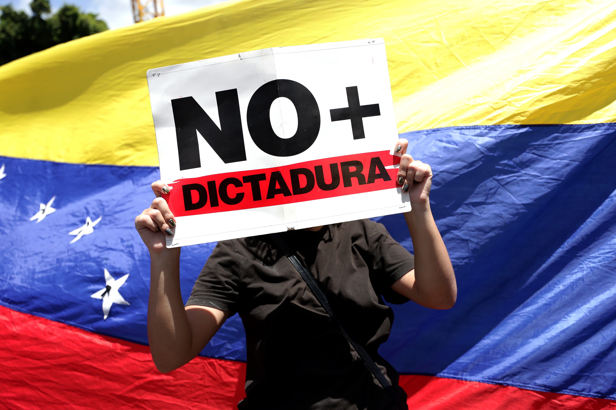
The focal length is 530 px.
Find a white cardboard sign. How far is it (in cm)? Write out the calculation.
Position in the image: (276, 140)
Endpoints: (158, 155), (395, 123)
Span in pixels = √((395 − 158)² + (155 − 123)²) = 239 px
True span ≈ 55.0 cm
Depth = focal length × true span ÷ span in pixels = 530 × 55.0 ÷ 239 = 122.0 cm
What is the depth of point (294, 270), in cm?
121.5
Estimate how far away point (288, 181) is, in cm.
121.8
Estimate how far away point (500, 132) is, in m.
1.648
